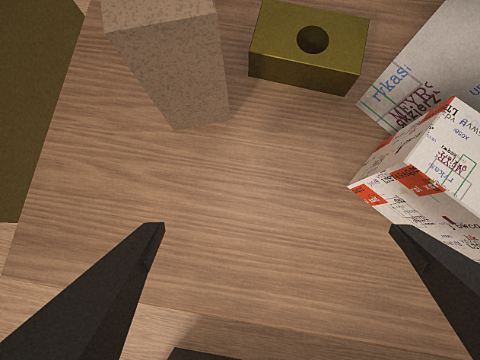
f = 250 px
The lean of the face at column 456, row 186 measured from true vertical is 90 deg.
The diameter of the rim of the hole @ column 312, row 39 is 2.1 centimetres.
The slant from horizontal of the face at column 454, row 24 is 90 deg.
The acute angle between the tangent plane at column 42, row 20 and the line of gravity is 0 deg.
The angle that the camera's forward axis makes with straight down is 11 deg.
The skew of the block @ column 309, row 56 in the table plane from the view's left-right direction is 14 deg.
